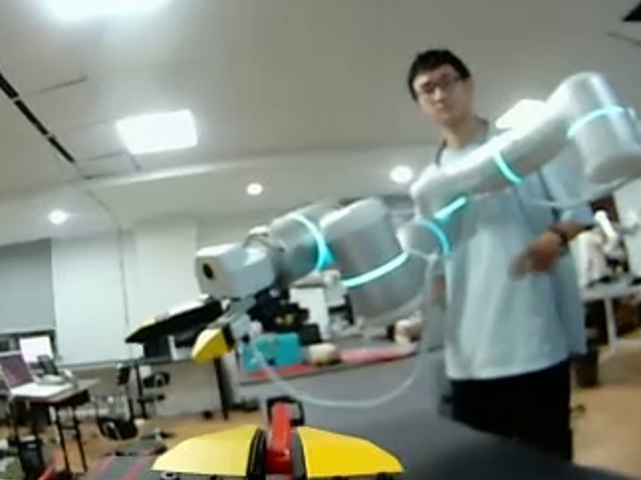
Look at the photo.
3D distance between the point at (497, 118) and the point at (407, 465): 4.22 metres
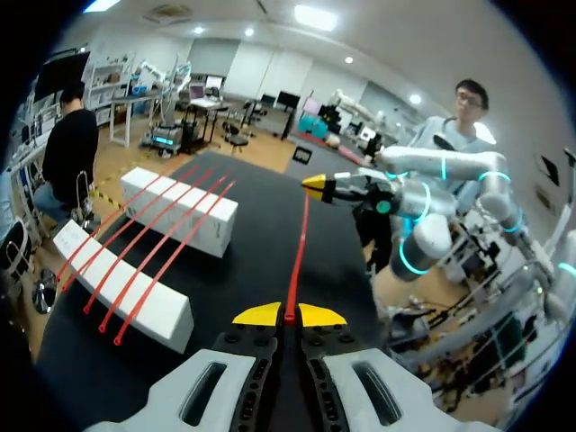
3D distance between the point at (399, 251) and the point at (248, 206): 0.43 metres
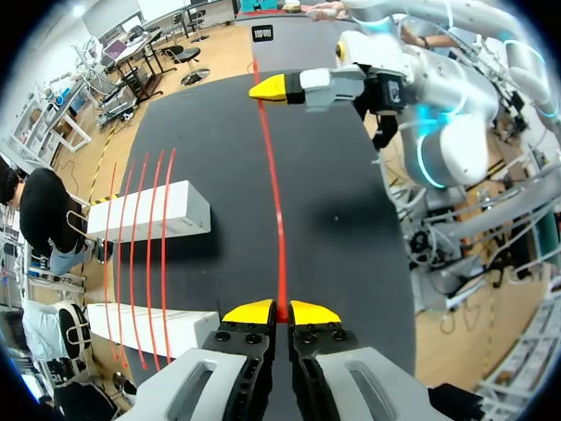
3D distance between the point at (159, 80) and the point at (294, 232): 2.96 metres
